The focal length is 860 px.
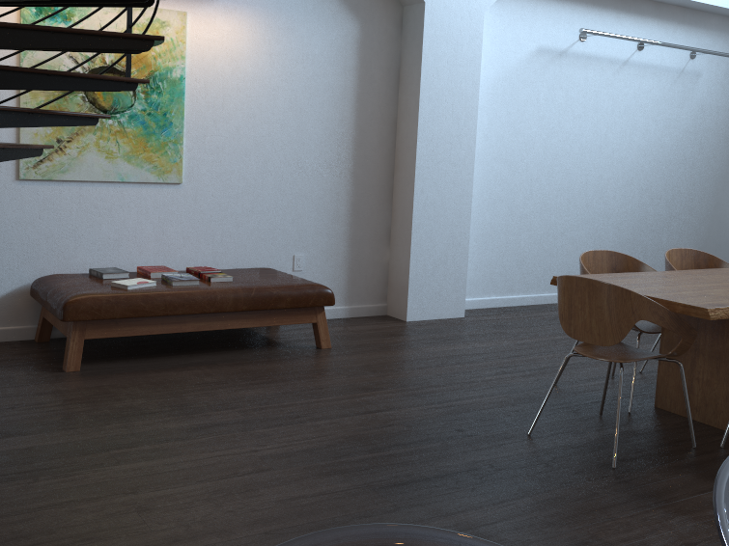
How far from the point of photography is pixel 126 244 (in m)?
5.97

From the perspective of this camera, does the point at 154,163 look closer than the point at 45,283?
No

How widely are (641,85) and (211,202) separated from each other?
4.67m

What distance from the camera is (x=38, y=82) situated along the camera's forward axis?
4.15 meters

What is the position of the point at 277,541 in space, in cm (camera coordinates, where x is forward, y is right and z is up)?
(301, -30, -93)

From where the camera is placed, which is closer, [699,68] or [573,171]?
[573,171]

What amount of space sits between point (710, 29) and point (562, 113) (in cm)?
229

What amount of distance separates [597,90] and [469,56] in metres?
1.85

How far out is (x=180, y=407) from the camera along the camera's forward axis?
14.6 feet

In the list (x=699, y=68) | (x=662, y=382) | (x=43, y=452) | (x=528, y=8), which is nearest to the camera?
(x=43, y=452)

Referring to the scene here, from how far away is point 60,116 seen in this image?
4.50 m

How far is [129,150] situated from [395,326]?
7.92 feet

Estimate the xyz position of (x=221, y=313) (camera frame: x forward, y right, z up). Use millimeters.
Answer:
(5493, -913, -261)

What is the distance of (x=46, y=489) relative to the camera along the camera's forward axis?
11.0 feet

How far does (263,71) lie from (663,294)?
11.4ft

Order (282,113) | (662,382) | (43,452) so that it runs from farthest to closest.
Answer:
(282,113), (662,382), (43,452)

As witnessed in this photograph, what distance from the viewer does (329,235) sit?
6.82m

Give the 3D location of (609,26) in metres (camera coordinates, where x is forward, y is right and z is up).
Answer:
(8.12, 2.35, 2.37)

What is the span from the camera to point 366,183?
693 cm

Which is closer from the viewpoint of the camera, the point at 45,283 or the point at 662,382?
the point at 662,382

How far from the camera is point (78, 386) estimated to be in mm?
4718

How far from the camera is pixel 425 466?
3790 millimetres

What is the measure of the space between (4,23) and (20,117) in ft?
1.79
